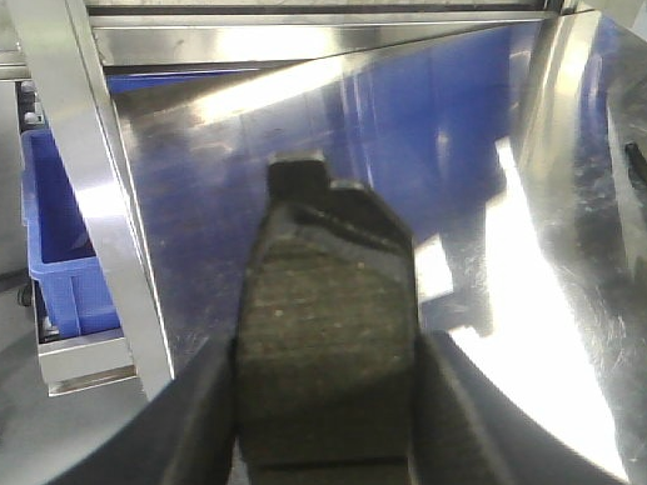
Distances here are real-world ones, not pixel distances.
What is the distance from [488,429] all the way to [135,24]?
60.1 centimetres

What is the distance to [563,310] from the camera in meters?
0.429

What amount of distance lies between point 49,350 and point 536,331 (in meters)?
0.875

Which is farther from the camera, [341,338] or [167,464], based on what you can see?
[341,338]

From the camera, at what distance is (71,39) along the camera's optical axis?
22.14 inches

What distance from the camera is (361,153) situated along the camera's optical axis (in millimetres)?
563

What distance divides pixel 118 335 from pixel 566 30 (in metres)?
0.839

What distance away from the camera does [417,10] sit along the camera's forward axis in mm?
744

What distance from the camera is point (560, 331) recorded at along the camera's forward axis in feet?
1.363

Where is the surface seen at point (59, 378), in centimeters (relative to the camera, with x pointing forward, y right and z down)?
(109.1, -45.7, 23.5)

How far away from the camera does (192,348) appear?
0.399 meters

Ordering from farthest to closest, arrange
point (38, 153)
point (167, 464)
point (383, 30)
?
point (38, 153)
point (383, 30)
point (167, 464)

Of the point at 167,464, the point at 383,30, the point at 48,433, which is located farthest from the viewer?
the point at 48,433

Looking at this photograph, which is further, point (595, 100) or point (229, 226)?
point (595, 100)

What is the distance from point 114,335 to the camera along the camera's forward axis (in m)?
1.083

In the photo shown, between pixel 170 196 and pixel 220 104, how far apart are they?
0.147m

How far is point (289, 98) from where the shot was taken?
0.630 meters

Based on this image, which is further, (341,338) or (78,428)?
(78,428)

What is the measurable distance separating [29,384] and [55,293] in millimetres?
498

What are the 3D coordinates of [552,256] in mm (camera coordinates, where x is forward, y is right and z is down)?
(468, 173, 11)

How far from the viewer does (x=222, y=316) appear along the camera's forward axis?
0.422 meters

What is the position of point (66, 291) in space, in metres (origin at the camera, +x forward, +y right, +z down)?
(1.008, -0.414, 0.079)

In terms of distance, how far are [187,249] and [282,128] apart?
179 mm
